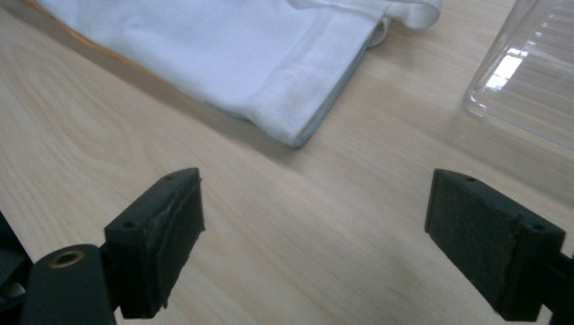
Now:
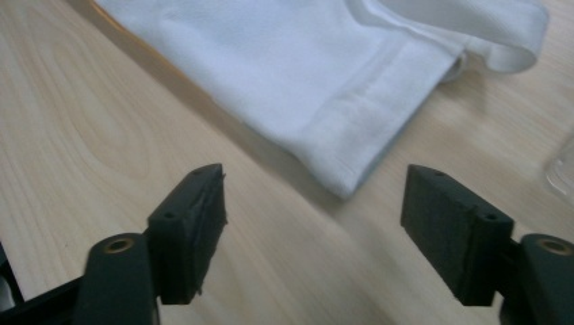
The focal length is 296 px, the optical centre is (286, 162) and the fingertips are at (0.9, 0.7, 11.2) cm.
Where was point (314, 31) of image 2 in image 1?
[259, 22]
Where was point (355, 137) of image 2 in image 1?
[297, 96]
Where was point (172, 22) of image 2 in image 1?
[135, 31]
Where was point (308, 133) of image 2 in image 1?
[255, 98]
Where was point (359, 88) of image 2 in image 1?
[297, 58]
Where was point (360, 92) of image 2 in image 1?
[298, 61]
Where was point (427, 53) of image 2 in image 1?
[352, 21]
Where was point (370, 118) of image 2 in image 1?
[308, 80]
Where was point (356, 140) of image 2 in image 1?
[298, 98]
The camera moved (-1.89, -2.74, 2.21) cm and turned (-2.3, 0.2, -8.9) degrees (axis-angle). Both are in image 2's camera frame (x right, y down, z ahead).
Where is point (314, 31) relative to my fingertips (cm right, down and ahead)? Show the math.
Same point in image 1: (259, 22)
Lens distortion: small
With the camera's turn undone = (259, 22) rotated by (2.3, -0.2, 8.9) degrees = (281, 5)
Disparity in x = 281 - 314 = -33 px
Pixels from centre = 281 - 286 = -5 px
Depth = (focal length × move right - pixels from centre × move ahead) / disparity = (296 × (-1.89) - (-5) × 2.21) / (-33) = (-559.44 - (-11.05)) / (-33) = -548.39 / (-33) = 16.6 cm
Right of the camera = (x - centre x) × depth / focal length = (314 - 286) × 16.6 / 296 = 1.6 cm
Down from the camera = (y - centre y) × depth / focal length = (31 - 162) × 16.6 / 296 = -7.3 cm
Offset = (right, down, depth) - fingertips = (1.6, -7.3, 16.6) - (0.9, 0.7, 11.2) = (0.7, -8.0, 5.4) cm
Between the fingers? no
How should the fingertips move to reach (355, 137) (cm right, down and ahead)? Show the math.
Same point in image 1: (297, 96)
Lens distortion: small
With the camera's turn undone = (297, 96) rotated by (2.3, -0.2, 8.9) degrees = (307, 86)
Disparity in y = 86 - 137 = -51 px
Pixels from centre = 86 - 162 = -76 px
Depth = (focal length × move down - pixels from centre × move ahead) / disparity = (296 × (-2.74) - (-76) × 2.21) / (-51) = (-811.04 - (-167.96)) / (-51) = -643.08 / (-51) = 12.6 cm
Right of the camera = (x - centre x) × depth / focal length = (355 - 286) × 12.6 / 296 = 2.9 cm
Down from the camera = (y - centre y) × depth / focal length = (137 - 162) × 12.6 / 296 = -1.1 cm
Offset = (right, down, depth) - fingertips = (2.9, -1.1, 12.6) - (0.9, 0.7, 11.2) = (2.0, -1.8, 1.4) cm
Between the fingers? no
